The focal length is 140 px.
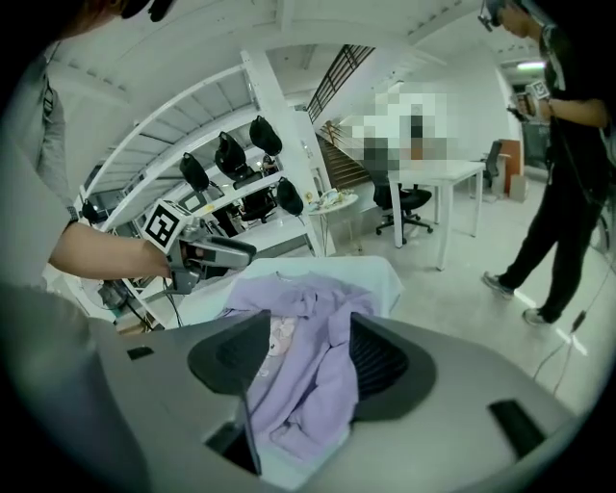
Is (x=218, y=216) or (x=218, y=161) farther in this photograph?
(x=218, y=216)

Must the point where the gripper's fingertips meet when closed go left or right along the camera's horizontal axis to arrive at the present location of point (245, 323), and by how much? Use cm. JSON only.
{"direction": "left", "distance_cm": 2.8}

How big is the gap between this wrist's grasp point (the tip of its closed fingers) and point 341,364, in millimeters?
221

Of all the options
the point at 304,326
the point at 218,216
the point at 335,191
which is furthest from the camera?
the point at 218,216

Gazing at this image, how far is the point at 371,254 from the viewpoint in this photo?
4.915ft

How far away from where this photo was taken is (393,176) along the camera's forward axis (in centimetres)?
108.4

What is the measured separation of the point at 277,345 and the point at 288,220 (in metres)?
1.229

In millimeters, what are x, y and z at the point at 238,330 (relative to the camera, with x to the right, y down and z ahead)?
(-36, 45, 63)

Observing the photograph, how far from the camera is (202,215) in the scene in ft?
2.856

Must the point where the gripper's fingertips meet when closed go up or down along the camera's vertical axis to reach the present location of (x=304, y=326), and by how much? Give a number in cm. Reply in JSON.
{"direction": "down", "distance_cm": 14.4}

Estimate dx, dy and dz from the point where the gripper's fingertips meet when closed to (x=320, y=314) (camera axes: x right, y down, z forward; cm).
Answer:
(3.3, 12.2, 22.8)

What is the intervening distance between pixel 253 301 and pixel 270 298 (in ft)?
0.208

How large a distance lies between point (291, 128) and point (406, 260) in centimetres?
164.2

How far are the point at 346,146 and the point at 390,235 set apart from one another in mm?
4199

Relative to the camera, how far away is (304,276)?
1.603 ft

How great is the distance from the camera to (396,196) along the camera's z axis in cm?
117.2

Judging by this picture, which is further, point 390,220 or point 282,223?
point 390,220

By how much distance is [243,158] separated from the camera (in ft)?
2.576

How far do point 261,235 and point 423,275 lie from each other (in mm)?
1432

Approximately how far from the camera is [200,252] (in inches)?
8.30

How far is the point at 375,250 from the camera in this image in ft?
4.978

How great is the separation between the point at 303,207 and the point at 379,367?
3.309 feet

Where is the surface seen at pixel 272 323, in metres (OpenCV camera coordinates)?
(-0.098, 0.216, 0.357)

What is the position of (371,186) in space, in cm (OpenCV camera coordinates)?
(157.9, -145.7, 342.3)

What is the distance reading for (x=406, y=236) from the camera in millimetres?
1528

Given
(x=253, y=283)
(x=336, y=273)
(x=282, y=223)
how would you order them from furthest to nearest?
(x=282, y=223) > (x=253, y=283) > (x=336, y=273)

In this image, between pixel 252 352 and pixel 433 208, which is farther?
pixel 433 208
